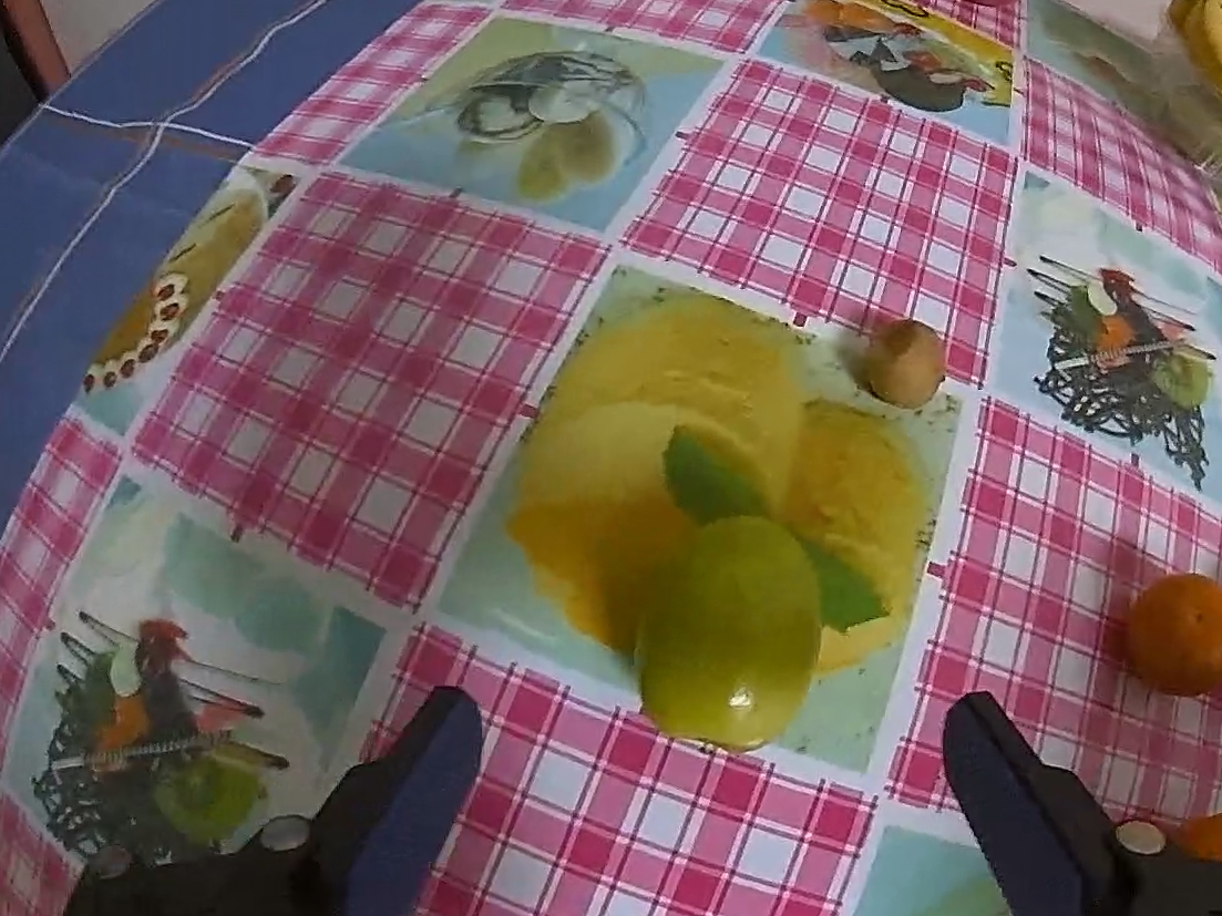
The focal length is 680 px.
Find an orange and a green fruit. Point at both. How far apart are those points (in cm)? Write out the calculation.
Orange: at (1183, 625), depth ≈ 14.8 cm
Green fruit: at (728, 629), depth ≈ 12.6 cm
Gap across the image ≈ 12.5 cm
Depth gap = 14.8 - 12.6 = 2.2 cm
Straight-line distance = sqrt(gap across the image^2 + depth gap^2) = sqrt(12.5^2 + 2.2^2) = 12.7 cm
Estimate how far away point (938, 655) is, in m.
0.164
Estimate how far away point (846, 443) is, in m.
0.181
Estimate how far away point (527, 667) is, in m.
0.152
